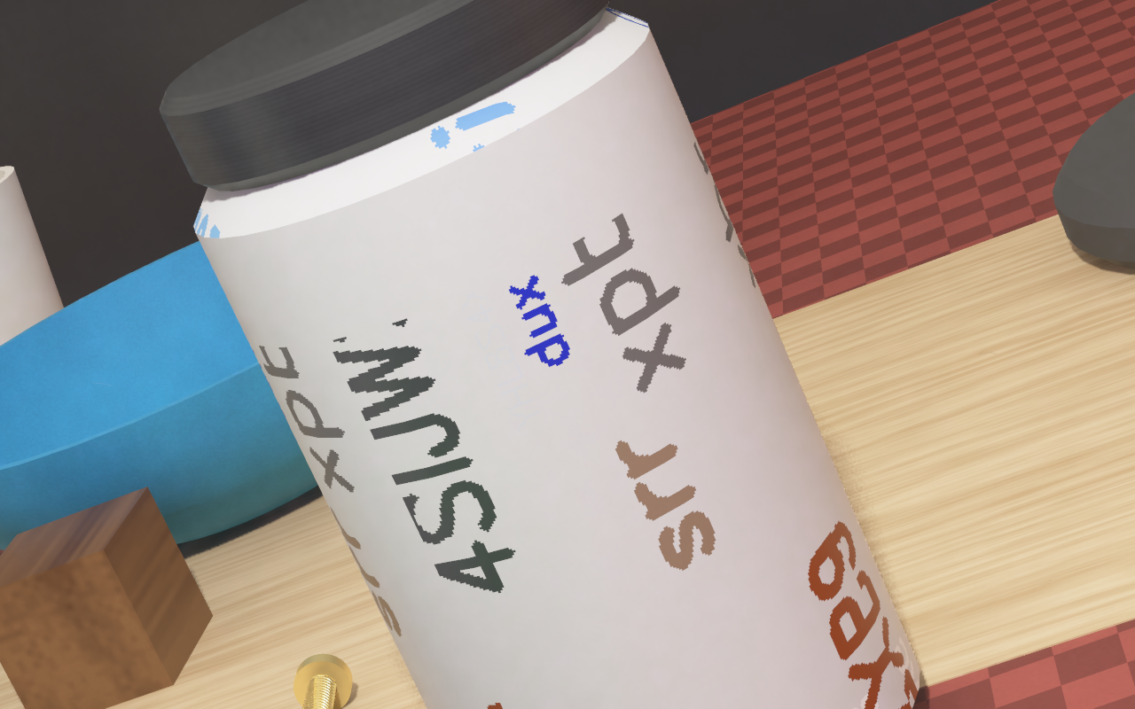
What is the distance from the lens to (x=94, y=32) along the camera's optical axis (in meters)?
1.00

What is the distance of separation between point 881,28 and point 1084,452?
1.690ft

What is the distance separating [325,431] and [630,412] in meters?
0.04

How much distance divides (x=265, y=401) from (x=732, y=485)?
246 millimetres

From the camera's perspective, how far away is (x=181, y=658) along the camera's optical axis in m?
0.58

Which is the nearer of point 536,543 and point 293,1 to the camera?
point 536,543

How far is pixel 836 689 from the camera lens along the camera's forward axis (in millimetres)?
390

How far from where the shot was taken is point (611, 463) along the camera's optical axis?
1.215ft

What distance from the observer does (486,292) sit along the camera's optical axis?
14.23 inches

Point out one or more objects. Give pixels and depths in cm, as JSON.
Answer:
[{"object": "block", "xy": [97, 607], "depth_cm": 56.6}]

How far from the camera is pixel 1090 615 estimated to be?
422 millimetres

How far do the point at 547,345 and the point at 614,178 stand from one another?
2.5 cm

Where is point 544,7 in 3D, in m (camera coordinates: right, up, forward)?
(-0.003, 0.048, 0.364)

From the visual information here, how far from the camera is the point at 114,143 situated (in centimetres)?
101.2

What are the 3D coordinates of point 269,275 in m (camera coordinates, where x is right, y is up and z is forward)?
(-0.042, 0.011, 0.370)

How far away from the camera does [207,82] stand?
1.234 feet

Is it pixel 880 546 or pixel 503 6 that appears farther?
pixel 880 546
